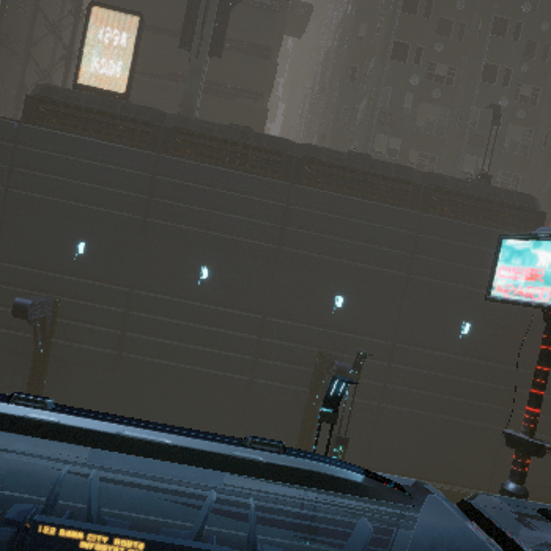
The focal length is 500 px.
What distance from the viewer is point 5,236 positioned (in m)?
21.2

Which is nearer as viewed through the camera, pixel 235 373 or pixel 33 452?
pixel 33 452

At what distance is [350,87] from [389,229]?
734 inches

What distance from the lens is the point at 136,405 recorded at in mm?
21761

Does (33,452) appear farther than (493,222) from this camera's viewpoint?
No

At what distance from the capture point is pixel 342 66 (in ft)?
127

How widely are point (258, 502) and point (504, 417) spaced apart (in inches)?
522

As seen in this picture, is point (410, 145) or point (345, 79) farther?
point (345, 79)

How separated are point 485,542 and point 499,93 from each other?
3439 centimetres

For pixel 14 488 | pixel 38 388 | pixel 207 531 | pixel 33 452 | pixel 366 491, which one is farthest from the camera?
pixel 38 388

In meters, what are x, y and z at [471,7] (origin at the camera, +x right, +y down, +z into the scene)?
(12.90, -17.73, 35.85)

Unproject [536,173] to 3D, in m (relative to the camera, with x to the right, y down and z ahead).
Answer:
(17.27, -6.63, 35.48)

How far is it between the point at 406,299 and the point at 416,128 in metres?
16.6

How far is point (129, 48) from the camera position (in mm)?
32319

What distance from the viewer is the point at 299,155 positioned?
921 inches

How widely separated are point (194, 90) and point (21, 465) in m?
18.4

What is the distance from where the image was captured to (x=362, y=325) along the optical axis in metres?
23.1

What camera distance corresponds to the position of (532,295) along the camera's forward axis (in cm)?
1113

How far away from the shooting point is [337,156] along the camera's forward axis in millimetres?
23679

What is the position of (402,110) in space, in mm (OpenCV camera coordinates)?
(7955, -10361, 33563)

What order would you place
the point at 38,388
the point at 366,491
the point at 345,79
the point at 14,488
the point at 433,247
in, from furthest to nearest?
1. the point at 345,79
2. the point at 433,247
3. the point at 38,388
4. the point at 14,488
5. the point at 366,491

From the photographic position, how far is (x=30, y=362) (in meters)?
21.2

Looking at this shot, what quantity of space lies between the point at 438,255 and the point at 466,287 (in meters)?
1.97
